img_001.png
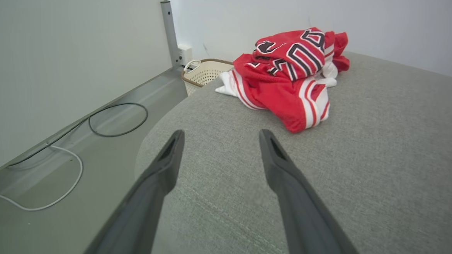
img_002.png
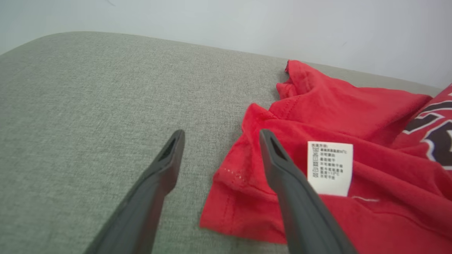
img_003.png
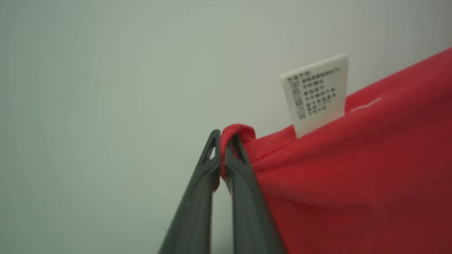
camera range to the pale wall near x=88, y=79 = 34.7 centimetres
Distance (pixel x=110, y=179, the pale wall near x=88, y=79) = 20.2 centimetres
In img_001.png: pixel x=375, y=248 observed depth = 14.2 centimetres
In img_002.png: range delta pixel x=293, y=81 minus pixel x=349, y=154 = 9.5 centimetres
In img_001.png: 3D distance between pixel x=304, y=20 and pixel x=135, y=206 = 71.9 centimetres
